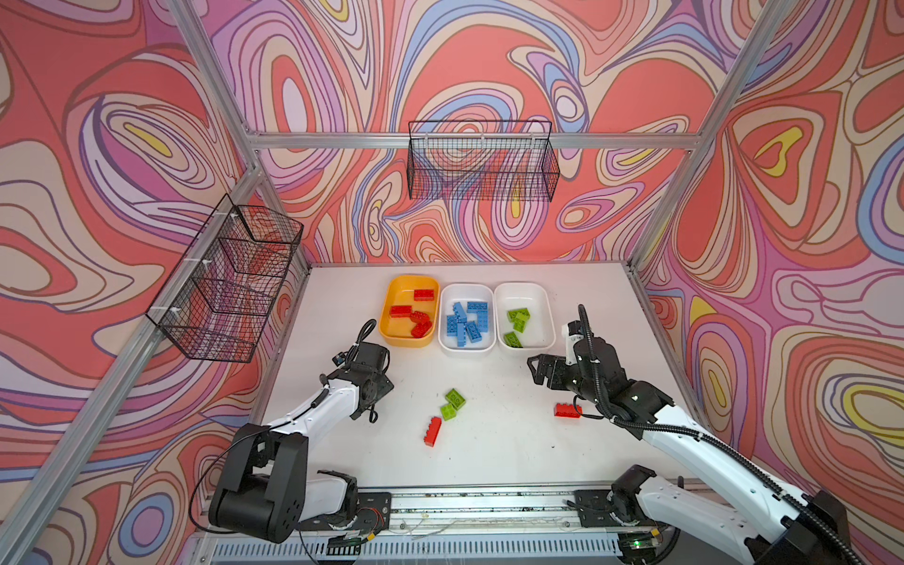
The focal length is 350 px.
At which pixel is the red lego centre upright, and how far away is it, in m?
(418, 295), 1.119 m
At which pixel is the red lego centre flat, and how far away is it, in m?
(422, 324), 1.035 m
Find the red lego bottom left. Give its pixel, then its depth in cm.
(433, 429), 84.2 cm
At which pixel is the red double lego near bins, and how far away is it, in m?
(396, 311), 1.082 m
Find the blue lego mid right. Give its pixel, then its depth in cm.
(472, 307), 108.8 cm
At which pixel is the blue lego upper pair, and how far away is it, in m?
(460, 312), 1.078 m
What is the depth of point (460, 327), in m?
1.034
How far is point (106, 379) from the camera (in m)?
0.543
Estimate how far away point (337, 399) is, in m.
0.579
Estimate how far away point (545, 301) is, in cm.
106.1
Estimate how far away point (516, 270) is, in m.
1.283
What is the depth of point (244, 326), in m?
0.767
